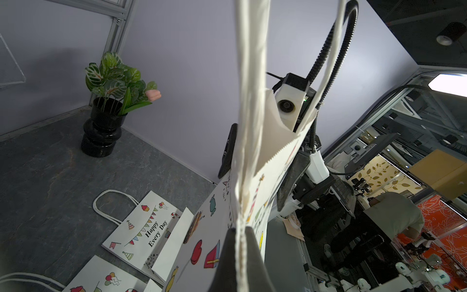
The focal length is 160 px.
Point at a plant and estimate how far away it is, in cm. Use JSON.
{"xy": [114, 81], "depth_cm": 48.7}
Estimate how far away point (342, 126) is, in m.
0.761
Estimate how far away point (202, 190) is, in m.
0.772
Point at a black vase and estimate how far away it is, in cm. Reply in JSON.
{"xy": [103, 130], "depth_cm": 52.9}
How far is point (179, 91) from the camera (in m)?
0.692
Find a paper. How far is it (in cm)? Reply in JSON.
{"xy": [138, 238], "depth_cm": 47.8}
